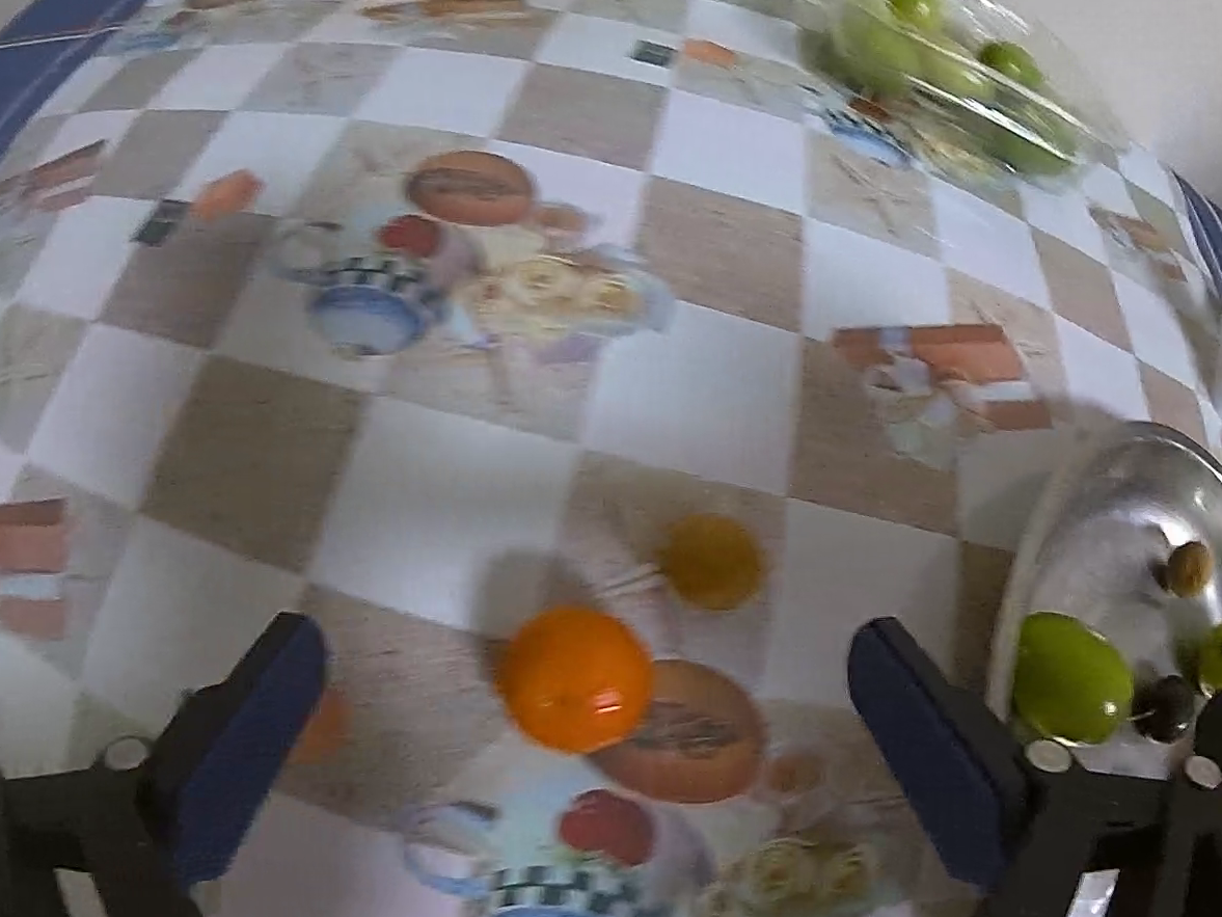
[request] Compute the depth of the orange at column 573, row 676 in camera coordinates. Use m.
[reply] 0.14 m
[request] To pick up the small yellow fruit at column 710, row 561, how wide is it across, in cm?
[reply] 3 cm
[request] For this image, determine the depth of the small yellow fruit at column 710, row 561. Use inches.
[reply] 6 in
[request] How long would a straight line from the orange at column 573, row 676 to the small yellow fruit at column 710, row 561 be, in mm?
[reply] 48 mm
